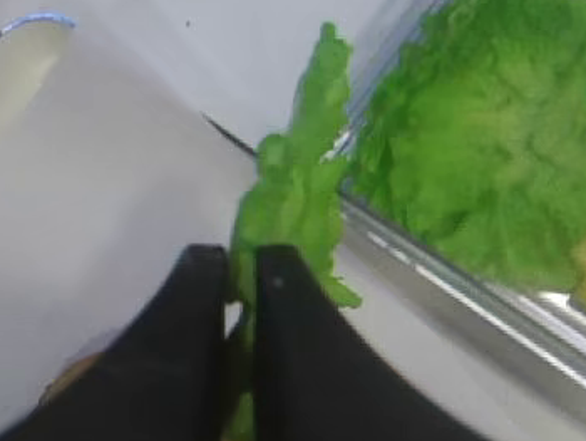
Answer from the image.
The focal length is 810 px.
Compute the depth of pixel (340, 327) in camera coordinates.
0.093 meters
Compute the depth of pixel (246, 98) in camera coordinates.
0.375 meters
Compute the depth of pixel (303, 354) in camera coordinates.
0.087 meters
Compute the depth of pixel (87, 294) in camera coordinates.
0.363 meters
